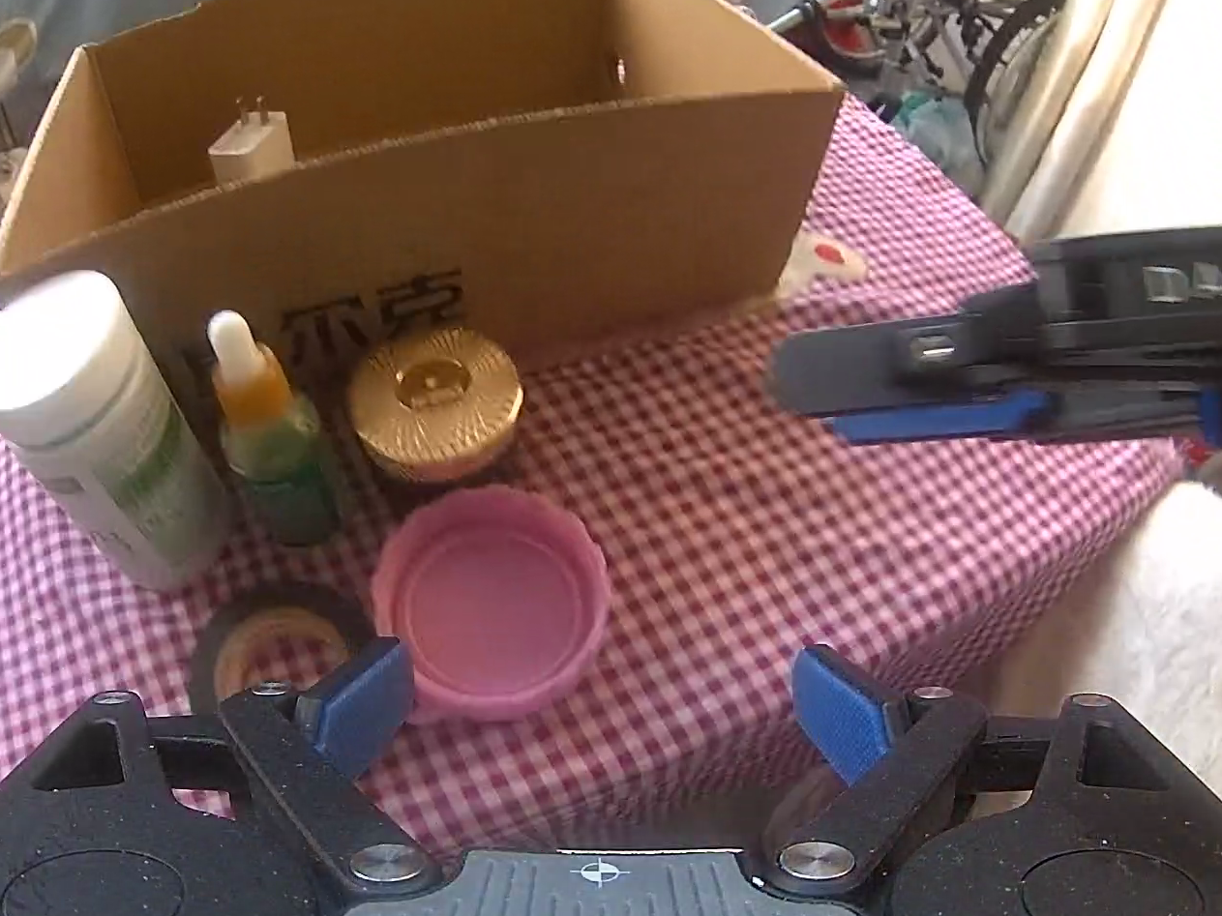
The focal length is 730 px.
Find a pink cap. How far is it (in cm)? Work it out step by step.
Pixel: (492, 609)
Edge pixels: (453, 492), (535, 712)
Span in pixels = sqrt((535 - 453)^2 + (712 - 492)^2) = 235 px
True span: about 6.9 cm
Depth = focal length * true span / span in pixels = 730 * 6.9 / 235 = 21.4 cm
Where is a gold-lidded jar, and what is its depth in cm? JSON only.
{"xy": [434, 406], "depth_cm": 21.4}
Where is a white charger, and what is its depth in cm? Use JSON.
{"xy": [251, 147], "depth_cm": 28.5}
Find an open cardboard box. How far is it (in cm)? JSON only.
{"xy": [447, 232], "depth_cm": 21.6}
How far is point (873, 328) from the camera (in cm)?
13.3
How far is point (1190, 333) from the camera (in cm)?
8.3
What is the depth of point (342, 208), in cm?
19.2
